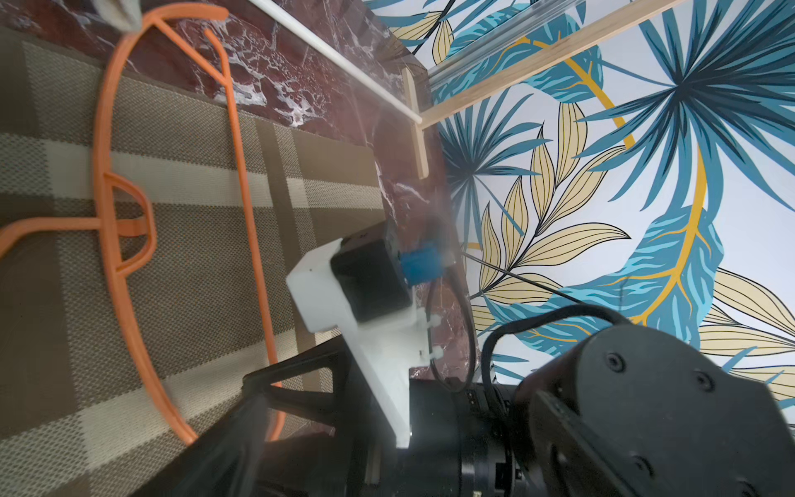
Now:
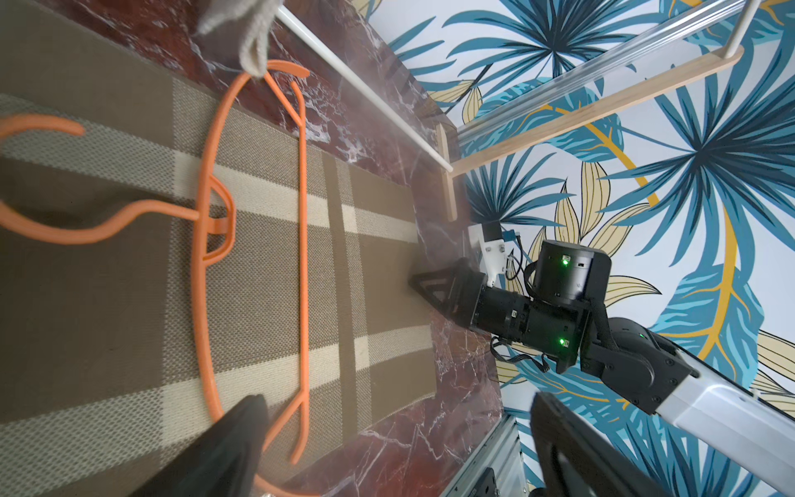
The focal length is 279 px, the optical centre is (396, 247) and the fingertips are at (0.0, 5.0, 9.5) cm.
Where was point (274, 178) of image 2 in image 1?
[193, 158]
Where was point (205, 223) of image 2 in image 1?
[112, 228]
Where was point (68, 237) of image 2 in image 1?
out of view
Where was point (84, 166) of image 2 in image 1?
out of view
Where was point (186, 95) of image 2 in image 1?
[47, 64]
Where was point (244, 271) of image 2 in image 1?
[167, 272]
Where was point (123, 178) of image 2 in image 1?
out of view
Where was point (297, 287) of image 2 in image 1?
[240, 277]
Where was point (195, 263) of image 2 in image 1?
[108, 275]
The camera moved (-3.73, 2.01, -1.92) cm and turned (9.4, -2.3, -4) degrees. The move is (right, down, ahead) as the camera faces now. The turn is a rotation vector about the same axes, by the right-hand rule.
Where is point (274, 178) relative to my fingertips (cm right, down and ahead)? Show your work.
Same point in image 1: (193, 158)
Lens distortion: small
With the camera's turn undone = (193, 158) rotated by (-9.4, 2.3, 4) degrees = (222, 196)
Shift in x = 222 - 274 = -52 px
Pixels from centre = 222 - 396 = -174 px
Depth = (focal length * move right - pixels from centre * move ahead) / shift = (279 * (-3.73) - (-174) * (-1.92)) / (-52) = (-1040.67 - 334.08) / (-52) = -1374.75 / (-52) = 26.4 cm
Right of the camera ~ -11.5 cm
Down from the camera ~ -6.1 cm
From the fingertips = (right, down, depth) - fingertips = (-11.5, -6.1, 26.4) - (0.0, 5.0, 9.5) = (-11.5, -11.1, 16.9) cm
Between the fingers? no
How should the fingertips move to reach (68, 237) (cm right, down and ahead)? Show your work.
Same point in image 1: out of view, so can't triangulate
Depth by eye ~ 13.6 cm
Right of the camera = (x - centre x) * depth / focal length = (68 - 396) * 13.6 / 279 = -16.0 cm
Down from the camera = (y - centre y) * depth / focal length = (237 - 247) * 13.6 / 279 = -0.5 cm
From the fingertips = (right, down, depth) - fingertips = (-16.0, -0.5, 13.6) - (0.0, 5.0, 9.5) = (-16.0, -5.5, 4.1) cm
Between the fingers? no
